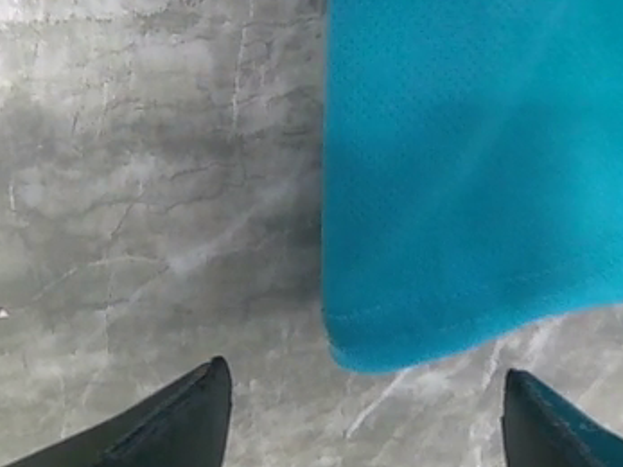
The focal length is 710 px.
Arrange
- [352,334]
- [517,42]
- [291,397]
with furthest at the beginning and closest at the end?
[291,397], [352,334], [517,42]

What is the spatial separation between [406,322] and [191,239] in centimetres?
5.5

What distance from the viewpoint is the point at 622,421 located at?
9.04 inches

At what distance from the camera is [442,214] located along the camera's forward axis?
162mm

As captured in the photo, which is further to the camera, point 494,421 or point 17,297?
point 494,421

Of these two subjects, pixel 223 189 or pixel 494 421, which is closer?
pixel 223 189

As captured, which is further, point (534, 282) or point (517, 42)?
point (534, 282)

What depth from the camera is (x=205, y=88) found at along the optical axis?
14.4 centimetres

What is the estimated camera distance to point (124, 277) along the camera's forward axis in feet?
0.531

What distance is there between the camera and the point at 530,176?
16.1cm

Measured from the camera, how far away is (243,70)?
144mm

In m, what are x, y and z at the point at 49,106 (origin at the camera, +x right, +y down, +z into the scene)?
(-0.049, -0.023, 0.140)

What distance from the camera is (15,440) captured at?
0.588 feet

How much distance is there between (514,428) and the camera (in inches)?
4.96

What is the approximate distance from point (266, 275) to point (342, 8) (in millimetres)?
63

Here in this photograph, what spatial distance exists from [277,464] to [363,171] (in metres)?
0.097

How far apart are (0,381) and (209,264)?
5.6 centimetres

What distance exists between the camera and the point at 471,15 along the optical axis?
14.1cm

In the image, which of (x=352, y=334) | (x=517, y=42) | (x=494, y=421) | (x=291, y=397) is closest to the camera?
(x=517, y=42)

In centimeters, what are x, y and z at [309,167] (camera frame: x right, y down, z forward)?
(0.0, -1.4, 15.7)

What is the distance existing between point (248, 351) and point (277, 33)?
0.079 metres

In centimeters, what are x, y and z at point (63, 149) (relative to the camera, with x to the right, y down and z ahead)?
(-4.8, -1.6, 14.5)

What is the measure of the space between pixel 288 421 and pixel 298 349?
2.6 centimetres
